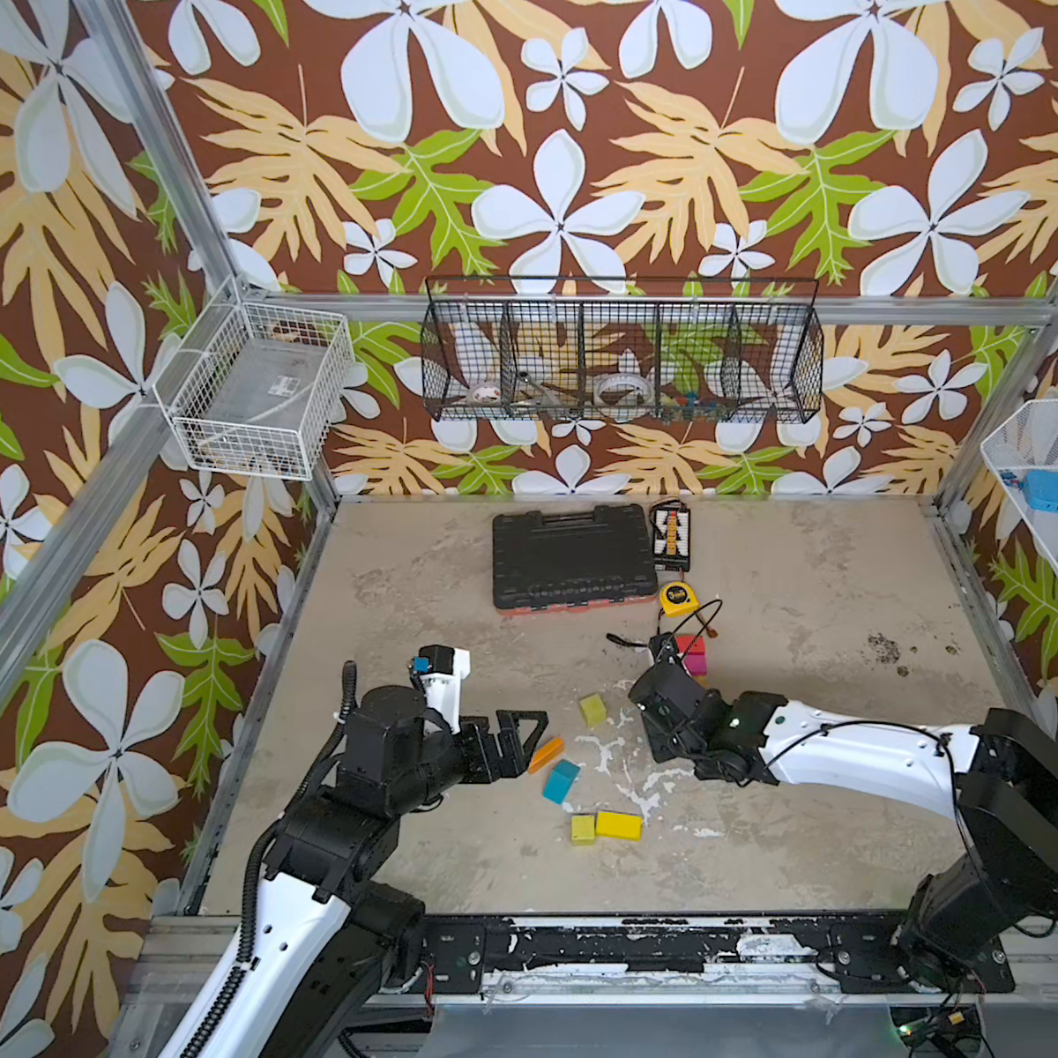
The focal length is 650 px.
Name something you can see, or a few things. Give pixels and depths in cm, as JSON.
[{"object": "yellow rectangular block", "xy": [625, 826], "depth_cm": 84.4}, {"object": "lime cube block", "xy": [593, 708], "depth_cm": 93.6}, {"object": "black tool case", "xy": [600, 559], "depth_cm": 109.2}, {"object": "teal block", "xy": [562, 778], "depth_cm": 87.1}, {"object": "black base rail", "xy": [848, 954], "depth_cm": 75.6}, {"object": "small black bit holder", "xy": [670, 520], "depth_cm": 116.8}]
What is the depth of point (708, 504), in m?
1.222
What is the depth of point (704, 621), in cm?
105.4
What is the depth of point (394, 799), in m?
0.585
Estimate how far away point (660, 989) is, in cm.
74.5
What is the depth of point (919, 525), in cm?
121.2
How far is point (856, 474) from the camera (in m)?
1.229
